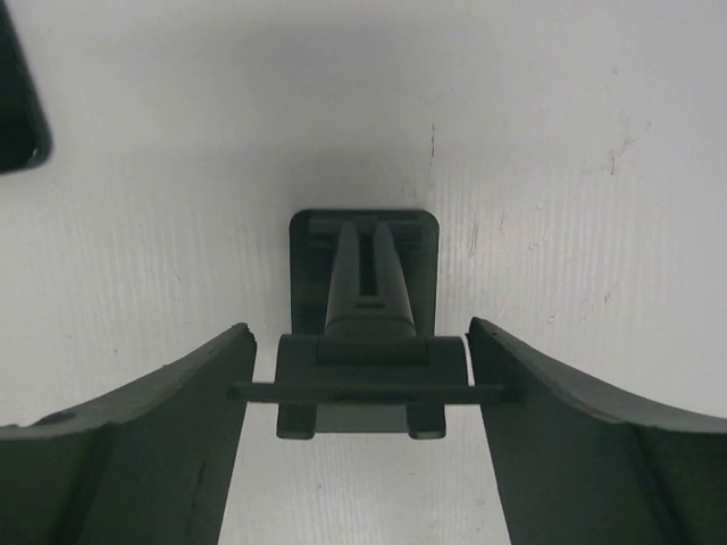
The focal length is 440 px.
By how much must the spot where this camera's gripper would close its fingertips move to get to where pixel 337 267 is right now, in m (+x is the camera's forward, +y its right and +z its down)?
(0.003, -0.008, -0.021)

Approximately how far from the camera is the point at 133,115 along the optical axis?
0.663ft

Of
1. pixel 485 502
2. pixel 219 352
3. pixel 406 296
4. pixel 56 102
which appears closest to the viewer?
pixel 219 352

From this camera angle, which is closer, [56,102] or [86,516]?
[86,516]

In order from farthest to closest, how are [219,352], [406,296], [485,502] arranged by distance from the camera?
[485,502] > [406,296] > [219,352]

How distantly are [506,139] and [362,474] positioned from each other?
190mm

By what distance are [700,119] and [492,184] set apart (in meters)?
0.103

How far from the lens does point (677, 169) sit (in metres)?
0.213

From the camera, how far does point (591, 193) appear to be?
0.703ft

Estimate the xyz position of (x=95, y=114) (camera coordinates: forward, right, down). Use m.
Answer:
(0.202, -0.124, -0.076)

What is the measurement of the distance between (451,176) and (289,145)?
0.078m

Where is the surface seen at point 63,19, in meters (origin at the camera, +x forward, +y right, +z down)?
(0.193, -0.133, -0.114)

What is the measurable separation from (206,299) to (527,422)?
17.1 centimetres

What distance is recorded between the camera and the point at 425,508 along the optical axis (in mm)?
249

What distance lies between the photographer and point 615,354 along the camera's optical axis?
23.2 cm

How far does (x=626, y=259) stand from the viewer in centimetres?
22.2

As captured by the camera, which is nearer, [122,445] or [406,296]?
[122,445]

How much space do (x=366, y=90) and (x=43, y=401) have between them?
9.00 inches

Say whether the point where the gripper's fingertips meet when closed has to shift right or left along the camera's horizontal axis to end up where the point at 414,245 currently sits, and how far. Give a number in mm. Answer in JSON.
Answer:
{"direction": "right", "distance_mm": 25}

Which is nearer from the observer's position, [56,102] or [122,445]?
[122,445]

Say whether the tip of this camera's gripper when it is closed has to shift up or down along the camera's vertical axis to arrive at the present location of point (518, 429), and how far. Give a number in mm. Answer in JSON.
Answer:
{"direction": "down", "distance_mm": 18}

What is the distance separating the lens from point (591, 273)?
0.223 m

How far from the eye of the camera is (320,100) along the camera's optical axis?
0.203 meters

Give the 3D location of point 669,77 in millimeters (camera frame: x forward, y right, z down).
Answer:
(204, 142, -94)

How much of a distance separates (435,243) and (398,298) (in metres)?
0.088

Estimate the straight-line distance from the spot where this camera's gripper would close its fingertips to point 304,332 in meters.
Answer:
0.079

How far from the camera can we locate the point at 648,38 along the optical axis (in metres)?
0.200
